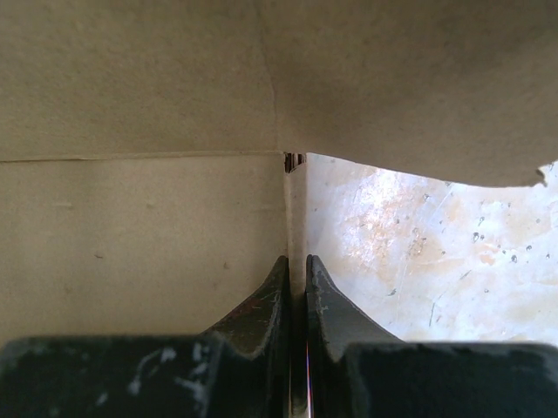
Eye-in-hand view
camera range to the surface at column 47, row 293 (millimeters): 162
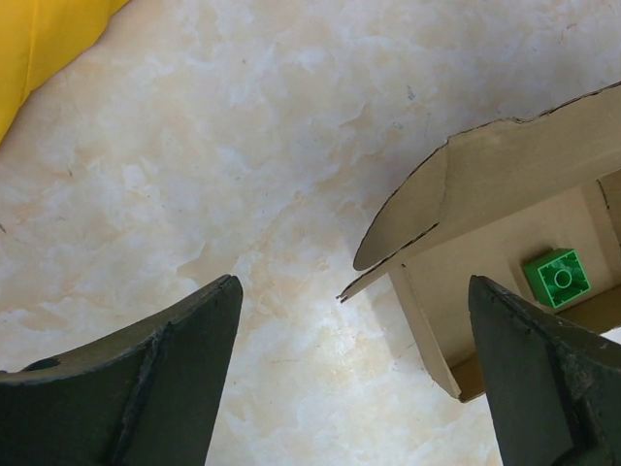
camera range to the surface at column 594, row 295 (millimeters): 299
